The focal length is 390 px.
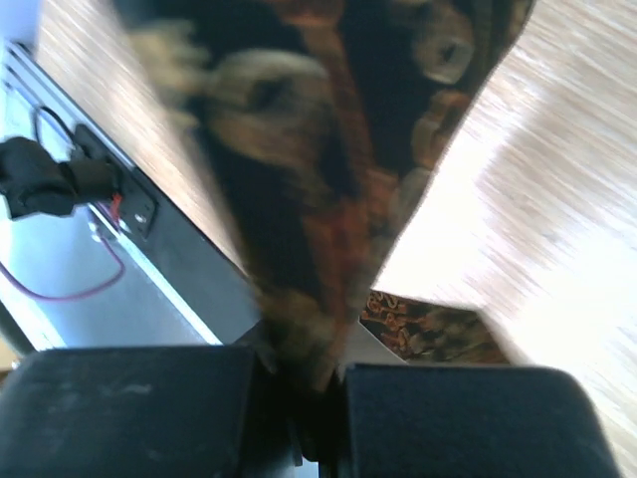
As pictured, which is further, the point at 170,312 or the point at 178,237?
the point at 170,312

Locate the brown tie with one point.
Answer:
(328,179)

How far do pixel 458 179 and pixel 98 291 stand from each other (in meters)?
0.61

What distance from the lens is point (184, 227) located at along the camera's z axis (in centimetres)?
50.5

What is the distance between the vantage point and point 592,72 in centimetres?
25.7

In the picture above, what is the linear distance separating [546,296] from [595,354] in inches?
2.14

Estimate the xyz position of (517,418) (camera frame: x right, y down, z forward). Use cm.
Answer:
(1.5, 1.4, 3.0)

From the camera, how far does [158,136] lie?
49.5 cm

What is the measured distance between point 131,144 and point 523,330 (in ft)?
1.69

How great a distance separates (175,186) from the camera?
499 millimetres

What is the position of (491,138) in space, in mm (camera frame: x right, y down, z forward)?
(131, -76, 297)

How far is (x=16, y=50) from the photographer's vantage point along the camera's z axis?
62.3cm

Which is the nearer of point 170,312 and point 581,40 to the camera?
point 581,40

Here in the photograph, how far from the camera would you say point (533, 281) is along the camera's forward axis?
30.5 centimetres

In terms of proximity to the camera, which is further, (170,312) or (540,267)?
(170,312)

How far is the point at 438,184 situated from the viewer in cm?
32.7

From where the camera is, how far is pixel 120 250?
0.59 metres

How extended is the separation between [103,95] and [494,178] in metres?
0.52
